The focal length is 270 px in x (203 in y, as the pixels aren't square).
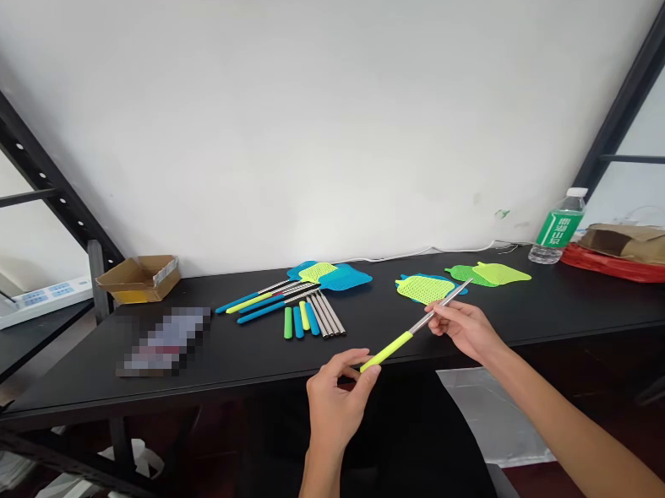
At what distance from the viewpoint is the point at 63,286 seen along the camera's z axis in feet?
2.10

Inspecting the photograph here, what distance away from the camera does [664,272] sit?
499 millimetres

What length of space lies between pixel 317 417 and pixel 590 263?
0.70 metres

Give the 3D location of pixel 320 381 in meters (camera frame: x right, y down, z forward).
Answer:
(-0.014, 0.207, 0.301)

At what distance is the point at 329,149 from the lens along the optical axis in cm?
63.8

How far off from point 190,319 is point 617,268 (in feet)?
2.91

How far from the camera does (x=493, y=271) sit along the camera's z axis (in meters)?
0.61

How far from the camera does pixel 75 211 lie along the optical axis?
1.940 ft

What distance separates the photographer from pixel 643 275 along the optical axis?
51.7cm

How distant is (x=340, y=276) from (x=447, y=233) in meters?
0.34

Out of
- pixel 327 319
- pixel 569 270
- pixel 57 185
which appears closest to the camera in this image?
pixel 327 319

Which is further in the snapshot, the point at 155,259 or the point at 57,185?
the point at 155,259

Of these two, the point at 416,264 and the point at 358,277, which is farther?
the point at 416,264

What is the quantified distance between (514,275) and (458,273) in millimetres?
119

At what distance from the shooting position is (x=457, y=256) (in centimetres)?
72.2

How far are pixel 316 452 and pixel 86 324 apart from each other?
0.58 meters

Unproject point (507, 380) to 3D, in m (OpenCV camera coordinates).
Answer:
(0.224, 0.222, 0.311)

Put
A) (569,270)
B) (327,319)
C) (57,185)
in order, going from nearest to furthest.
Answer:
(327,319) < (57,185) < (569,270)

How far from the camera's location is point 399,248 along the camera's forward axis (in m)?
0.72

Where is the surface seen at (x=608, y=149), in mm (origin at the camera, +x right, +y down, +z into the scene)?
(617, -291, 598)

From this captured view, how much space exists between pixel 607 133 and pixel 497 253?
0.40 metres

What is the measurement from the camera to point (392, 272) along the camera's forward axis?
2.100 ft

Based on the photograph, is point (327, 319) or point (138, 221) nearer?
point (327, 319)
